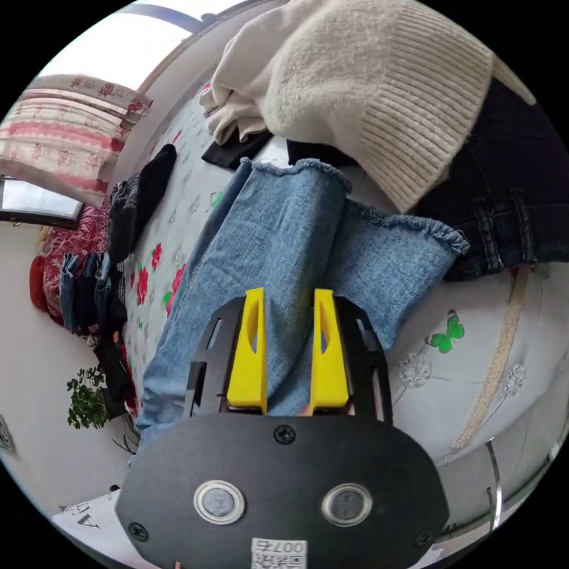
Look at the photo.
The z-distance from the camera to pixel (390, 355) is 5.3 inches.
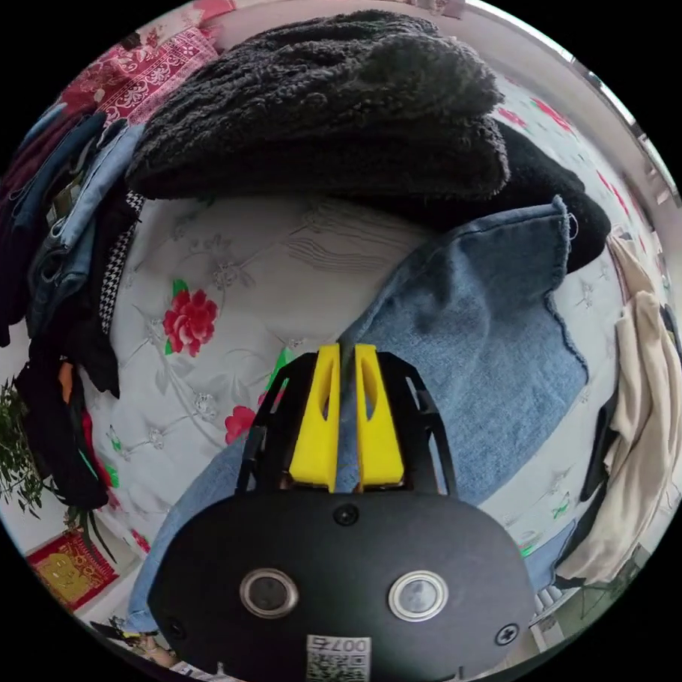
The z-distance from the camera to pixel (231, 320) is 7.3 inches.
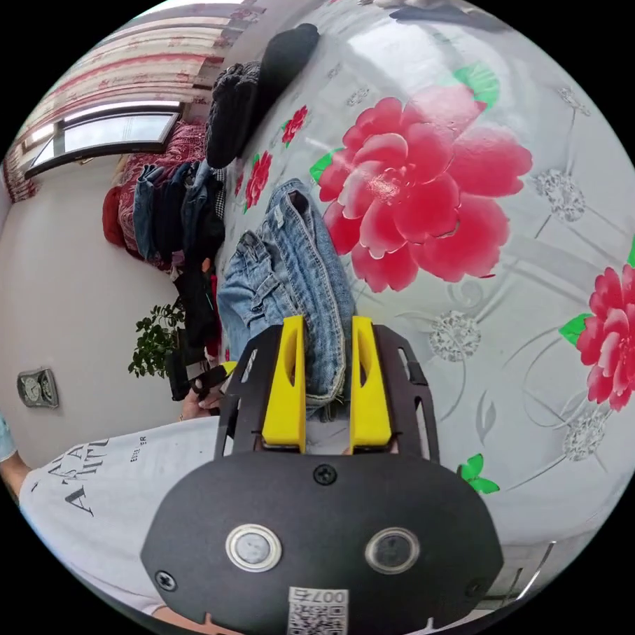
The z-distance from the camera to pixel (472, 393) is 3.6 inches.
